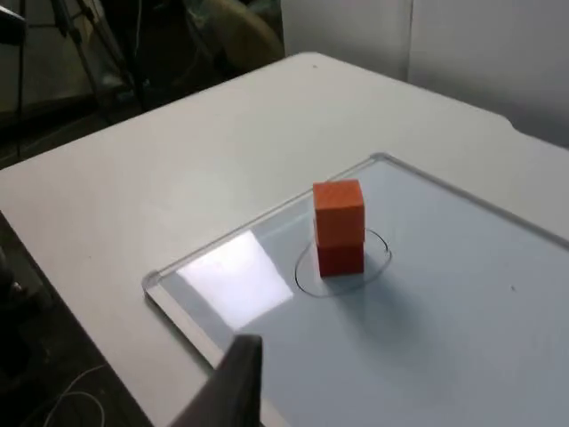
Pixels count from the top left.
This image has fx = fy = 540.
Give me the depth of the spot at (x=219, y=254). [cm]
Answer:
Close to 65.4 cm.
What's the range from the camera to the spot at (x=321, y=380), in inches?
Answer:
Looks like 19.6 in.
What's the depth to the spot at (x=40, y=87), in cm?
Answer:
Close to 251.6 cm.
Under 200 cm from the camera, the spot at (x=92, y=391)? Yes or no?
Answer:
yes
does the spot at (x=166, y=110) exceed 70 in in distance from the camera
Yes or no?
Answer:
no
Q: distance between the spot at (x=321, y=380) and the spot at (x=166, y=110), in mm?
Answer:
Around 657 mm.
